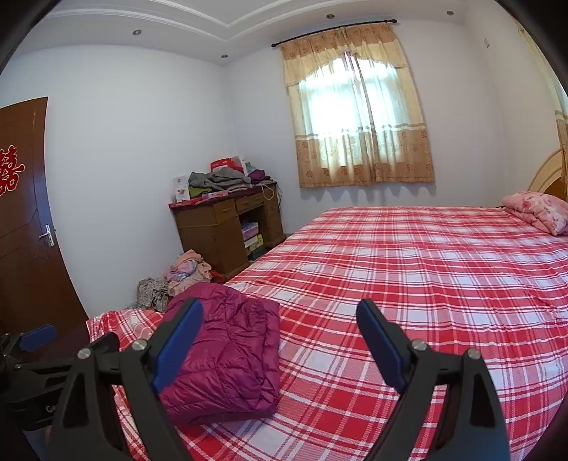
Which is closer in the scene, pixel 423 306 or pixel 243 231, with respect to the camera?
pixel 423 306

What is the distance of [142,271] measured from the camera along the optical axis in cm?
179.9

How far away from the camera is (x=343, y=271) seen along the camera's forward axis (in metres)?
0.664

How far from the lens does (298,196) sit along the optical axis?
272.0 cm

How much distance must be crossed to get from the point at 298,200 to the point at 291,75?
1.669 meters

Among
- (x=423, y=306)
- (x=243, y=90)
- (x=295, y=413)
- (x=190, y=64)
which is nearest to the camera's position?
(x=295, y=413)

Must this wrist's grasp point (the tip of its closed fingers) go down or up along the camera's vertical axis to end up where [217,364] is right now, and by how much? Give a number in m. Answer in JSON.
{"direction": "down", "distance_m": 0.149}

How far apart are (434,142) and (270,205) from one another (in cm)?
210.6

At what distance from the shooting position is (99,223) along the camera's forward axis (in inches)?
55.87

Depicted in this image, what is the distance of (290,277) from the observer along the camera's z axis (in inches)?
26.89

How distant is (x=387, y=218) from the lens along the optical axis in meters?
1.142

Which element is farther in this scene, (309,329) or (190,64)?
(190,64)

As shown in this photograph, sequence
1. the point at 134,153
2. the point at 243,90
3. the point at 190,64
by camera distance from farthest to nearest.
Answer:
the point at 243,90, the point at 190,64, the point at 134,153

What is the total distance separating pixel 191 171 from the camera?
2276 millimetres

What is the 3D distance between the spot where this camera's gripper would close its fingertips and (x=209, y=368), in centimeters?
23.8

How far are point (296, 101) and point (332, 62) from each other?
69.6cm

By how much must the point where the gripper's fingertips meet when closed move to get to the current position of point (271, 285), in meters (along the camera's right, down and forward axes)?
(-0.015, 0.096, 0.522)

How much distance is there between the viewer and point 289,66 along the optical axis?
6.818 feet

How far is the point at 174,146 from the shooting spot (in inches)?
80.58

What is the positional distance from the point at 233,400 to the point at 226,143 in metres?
3.027

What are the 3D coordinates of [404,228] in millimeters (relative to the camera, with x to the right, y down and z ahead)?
(630, -65, 935)

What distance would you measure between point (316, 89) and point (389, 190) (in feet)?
4.777

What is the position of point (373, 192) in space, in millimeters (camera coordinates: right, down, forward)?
(1107, -567, 2262)

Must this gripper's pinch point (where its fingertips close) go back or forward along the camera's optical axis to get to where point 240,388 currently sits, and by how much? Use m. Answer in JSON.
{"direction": "forward", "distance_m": 0.124}

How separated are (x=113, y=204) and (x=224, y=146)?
66.48 inches

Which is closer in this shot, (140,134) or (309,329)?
(309,329)

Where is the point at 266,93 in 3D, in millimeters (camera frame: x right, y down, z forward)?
(-132, -1994, 2426)
